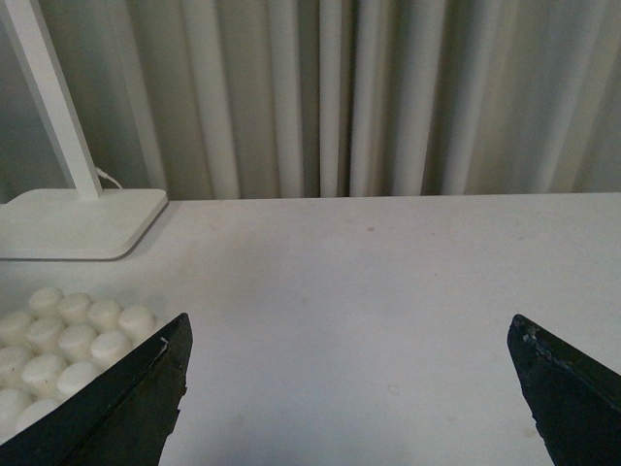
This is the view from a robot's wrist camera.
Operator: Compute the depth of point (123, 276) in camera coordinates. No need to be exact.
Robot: The depth is 42 cm.
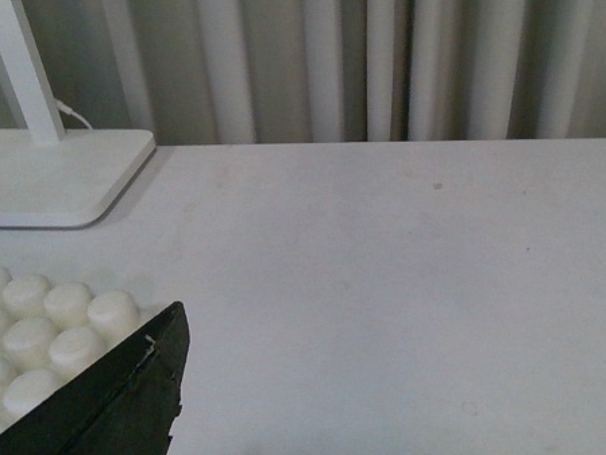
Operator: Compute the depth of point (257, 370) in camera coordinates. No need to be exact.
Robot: The depth is 33 cm.
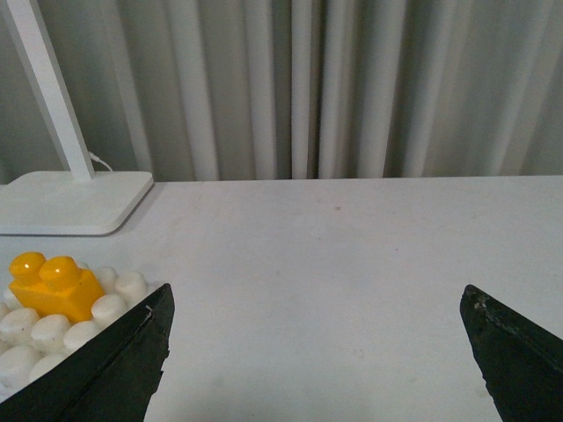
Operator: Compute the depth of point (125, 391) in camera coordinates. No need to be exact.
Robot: The depth is 7 cm.
